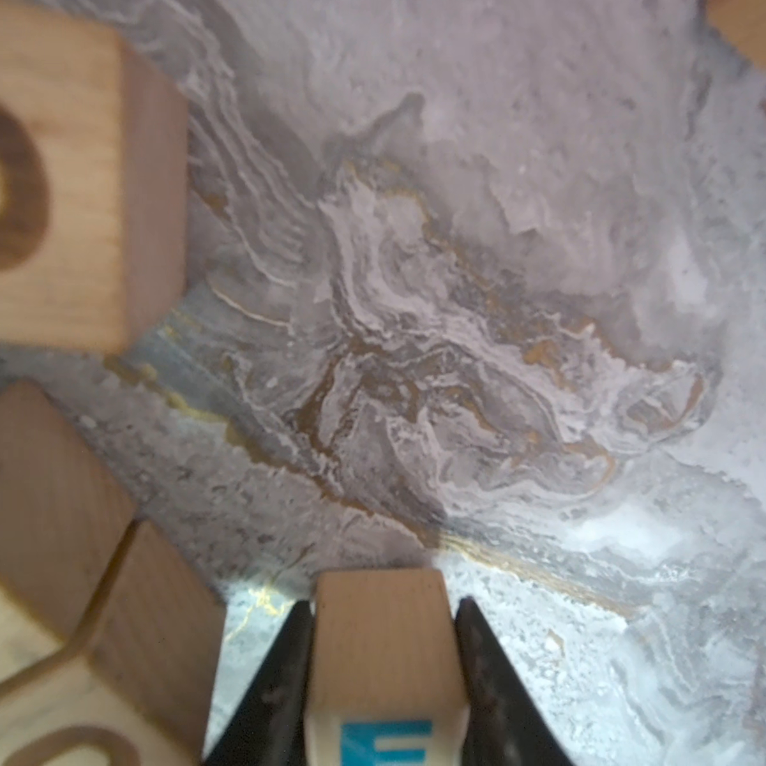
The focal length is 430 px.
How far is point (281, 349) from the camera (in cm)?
8.1
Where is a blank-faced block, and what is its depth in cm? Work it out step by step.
Position in the image: (385, 698)
Edges: (311, 667), (461, 667)
Size in pixels = 461 - 311 = 150 px
True size ≈ 2.7 cm
Depth = focal length × true size / size in pixels = 430 × 2.7 / 150 = 7.7 cm
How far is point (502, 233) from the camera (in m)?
0.08
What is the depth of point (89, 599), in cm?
6.5
